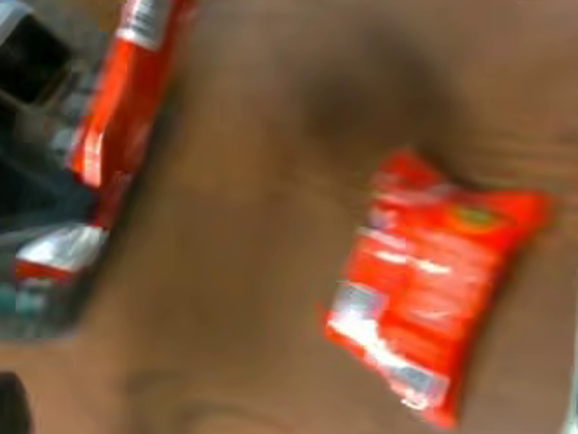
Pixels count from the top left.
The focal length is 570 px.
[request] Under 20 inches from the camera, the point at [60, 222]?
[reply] yes
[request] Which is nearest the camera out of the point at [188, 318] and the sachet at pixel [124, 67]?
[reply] the sachet at pixel [124, 67]
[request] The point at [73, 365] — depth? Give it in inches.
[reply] roughly 24 inches
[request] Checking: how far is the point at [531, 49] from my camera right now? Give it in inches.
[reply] roughly 16 inches
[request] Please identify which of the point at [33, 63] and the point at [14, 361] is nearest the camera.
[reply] the point at [33, 63]
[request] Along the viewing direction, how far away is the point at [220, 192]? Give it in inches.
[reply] roughly 22 inches
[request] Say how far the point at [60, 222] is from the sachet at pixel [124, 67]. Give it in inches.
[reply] roughly 3 inches
